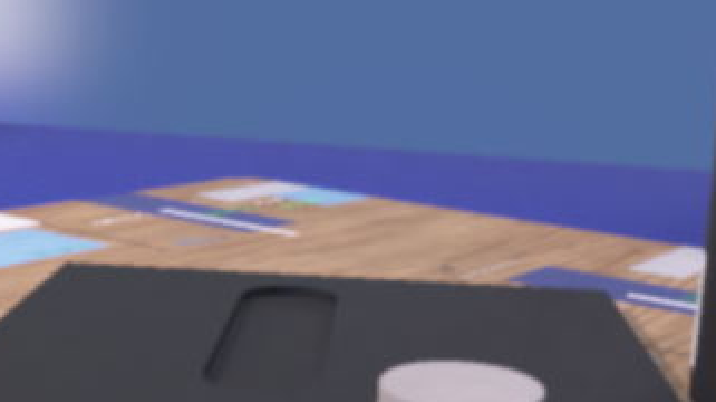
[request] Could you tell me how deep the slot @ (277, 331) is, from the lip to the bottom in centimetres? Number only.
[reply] 0.4
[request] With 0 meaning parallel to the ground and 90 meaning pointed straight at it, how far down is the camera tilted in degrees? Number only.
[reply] 9
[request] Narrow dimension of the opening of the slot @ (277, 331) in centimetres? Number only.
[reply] 3.3
